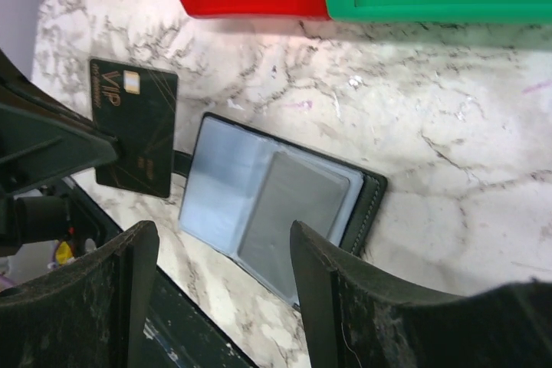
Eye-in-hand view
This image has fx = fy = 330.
how much to nudge the hand left or right for the dark credit card near <133, 91>
(Unit: cm) Digits only. Use signs: + is right.

-5.3

distance from camera to the grey credit card near <303, 191>, in cm? Digits only.

21.0

The dark credit card near <133, 91>: still ahead of the fingertips after they advance 13 cm in the direction they face?

No

To center the gripper on the grey credit card near <303, 191>, go left or right?

right

